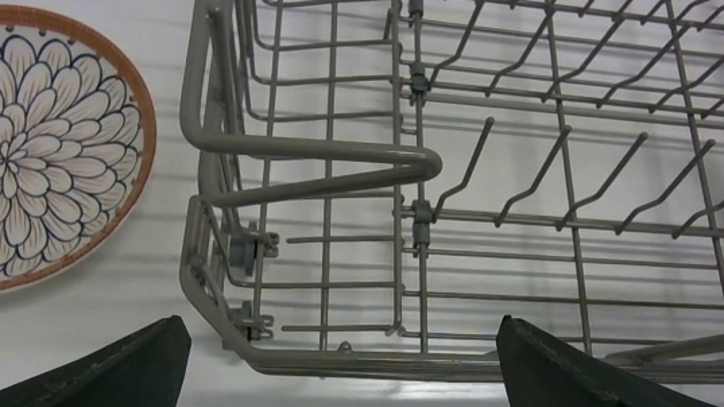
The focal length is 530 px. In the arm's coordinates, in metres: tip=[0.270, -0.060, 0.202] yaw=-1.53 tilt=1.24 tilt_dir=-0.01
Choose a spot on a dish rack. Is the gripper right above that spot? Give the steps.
Dish rack: at (593, 88)
Going straight down, the gripper lands at: (321, 371)
Gap right in the image ≈ 0.231 m
Gap up in the image ≈ 0.258 m
Image right, in the arm's axes = (cos(yaw), sin(yaw)) = (cos(-1.53), sin(-1.53)) = (0.041, -0.999)
Image up, in the arm's axes = (-sin(yaw), cos(yaw)) = (0.999, 0.041)
Move = gap right × image right + gap up × image up = 0.231 × (0.041, -0.999) + 0.258 × (0.999, 0.041) = (0.267, -0.220) m
Goal = tip + move = (0.270, -0.060) + (0.267, -0.220) = (0.537, -0.280) m
Distance to move = √(0.267² + (-0.220)²) = 0.346 m
Lined up (within 0.02 m)? 0.346 ≥ 0.02, so no
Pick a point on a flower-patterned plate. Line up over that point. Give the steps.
Flower-patterned plate: at (42, 112)
Going straight down, the gripper lands at: (321, 371)
Gap right in the image ≈ -0.194 m
Gap up in the image ≈ 0.202 m
Image right, in the arm's axes = (cos(yaw), sin(yaw)) = (cos(-1.53), sin(-1.53)) = (0.041, -0.999)
Image up, in the arm's axes = (-sin(yaw), cos(yaw)) = (0.999, 0.041)
Move = gap right × image right + gap up × image up = -0.194 × (0.041, -0.999) + 0.202 × (0.999, 0.041) = (0.194, 0.202) m
Goal = tip + move = (0.270, -0.060) + (0.194, 0.202) = (0.464, 0.142) m
Distance to move = √(0.194² + 0.202²) = 0.280 m
Lined up to begin with (within 0.02 m)? 0.280 ≥ 0.02, so no
